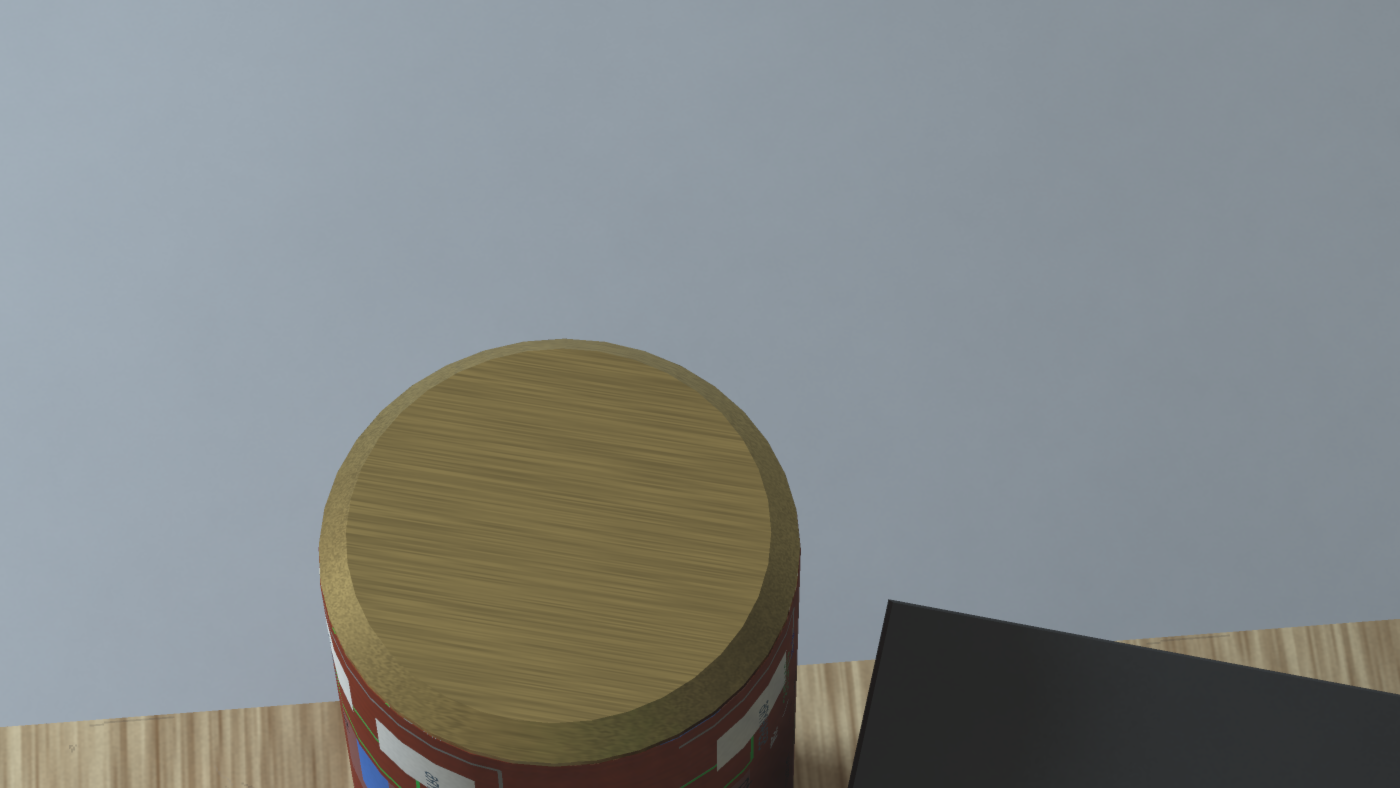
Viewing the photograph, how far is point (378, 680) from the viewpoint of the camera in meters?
0.602

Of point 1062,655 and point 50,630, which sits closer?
point 1062,655

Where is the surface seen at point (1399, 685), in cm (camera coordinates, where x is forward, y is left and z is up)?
(73.4, -11.5, -4.8)

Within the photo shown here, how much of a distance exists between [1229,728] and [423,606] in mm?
115

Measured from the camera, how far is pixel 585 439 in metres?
0.617

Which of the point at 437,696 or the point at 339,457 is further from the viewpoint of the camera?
the point at 339,457

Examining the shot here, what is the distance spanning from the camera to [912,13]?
0.802 m

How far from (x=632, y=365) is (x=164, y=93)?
0.647 feet

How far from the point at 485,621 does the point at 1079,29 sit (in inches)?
9.41

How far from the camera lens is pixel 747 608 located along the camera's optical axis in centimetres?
60.4

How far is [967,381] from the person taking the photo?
76.3 centimetres

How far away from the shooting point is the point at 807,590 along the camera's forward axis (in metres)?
0.743

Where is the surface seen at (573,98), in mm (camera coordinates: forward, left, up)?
(793, 22, 52)

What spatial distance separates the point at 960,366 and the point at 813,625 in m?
0.056

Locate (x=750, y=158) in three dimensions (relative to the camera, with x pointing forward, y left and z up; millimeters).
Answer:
(786, -9, 41)

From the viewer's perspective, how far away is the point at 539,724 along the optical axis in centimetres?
59.6

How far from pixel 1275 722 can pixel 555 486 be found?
107 mm

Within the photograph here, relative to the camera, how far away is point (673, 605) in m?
0.604

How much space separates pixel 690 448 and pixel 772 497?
0.044 feet

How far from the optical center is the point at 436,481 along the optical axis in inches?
24.18
